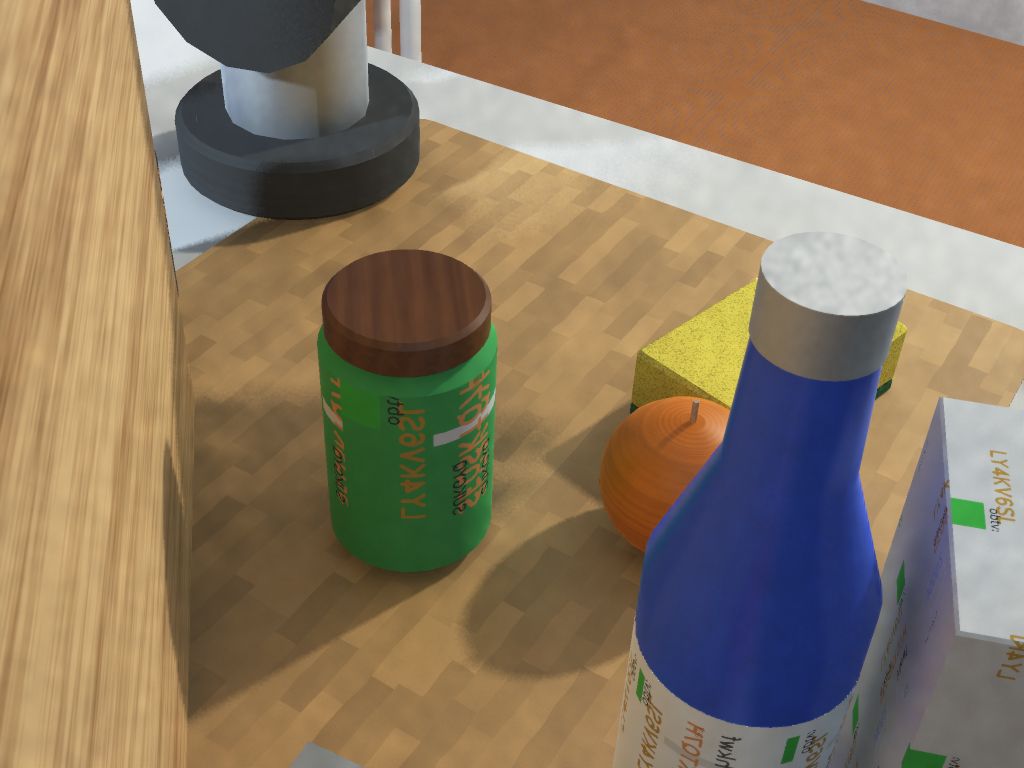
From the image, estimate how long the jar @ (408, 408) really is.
12.3 cm
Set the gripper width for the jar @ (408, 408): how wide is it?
6.2 cm
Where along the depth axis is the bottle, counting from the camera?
29.3 cm
